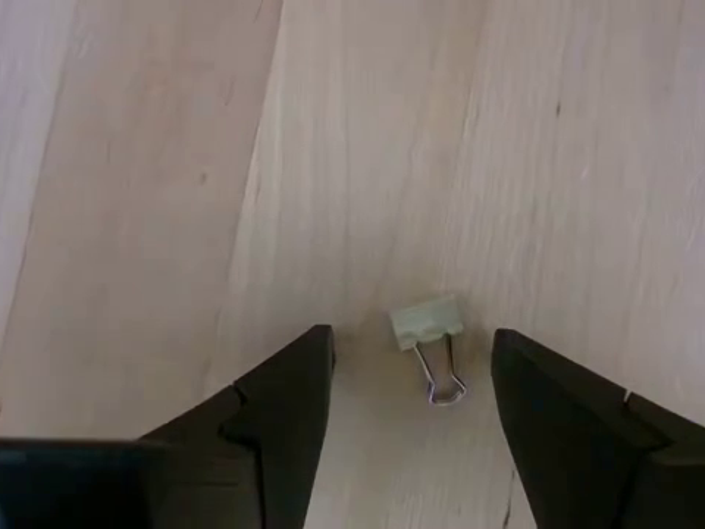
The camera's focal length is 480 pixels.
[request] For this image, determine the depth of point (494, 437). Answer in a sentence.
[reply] The distance from the camera to point (494, 437) is 10.3 centimeters.
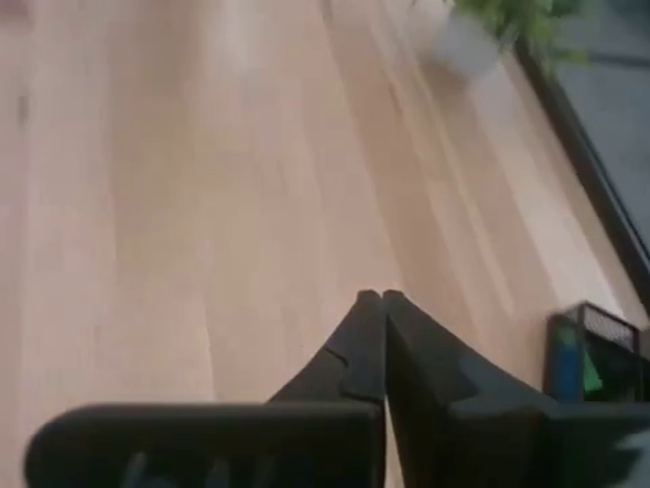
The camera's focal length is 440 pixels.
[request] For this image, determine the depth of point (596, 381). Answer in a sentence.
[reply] The distance from the camera to point (596, 381) is 31.0 centimeters.
